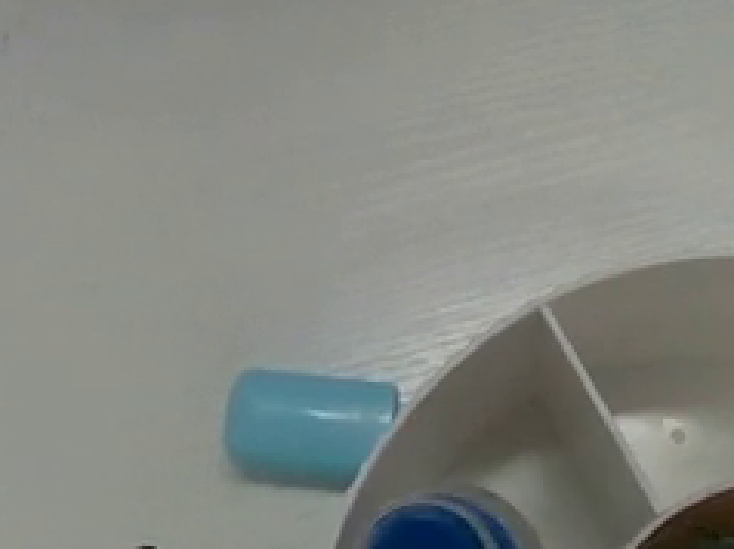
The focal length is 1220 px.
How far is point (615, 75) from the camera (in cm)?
31.8
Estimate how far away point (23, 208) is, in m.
0.315
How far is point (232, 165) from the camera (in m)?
0.315
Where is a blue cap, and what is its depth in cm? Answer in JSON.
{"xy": [297, 430], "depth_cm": 28.8}
